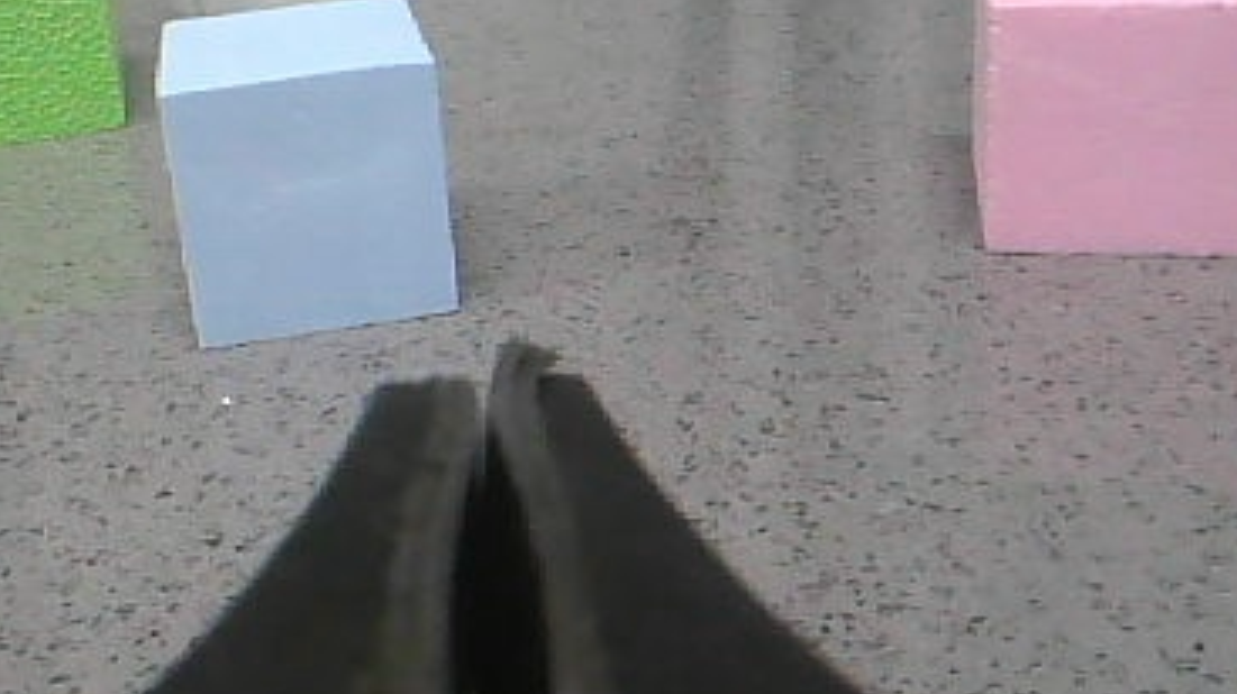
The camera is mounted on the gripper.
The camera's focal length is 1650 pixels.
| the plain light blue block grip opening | 60 mm. |
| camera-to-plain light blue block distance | 361 mm. |
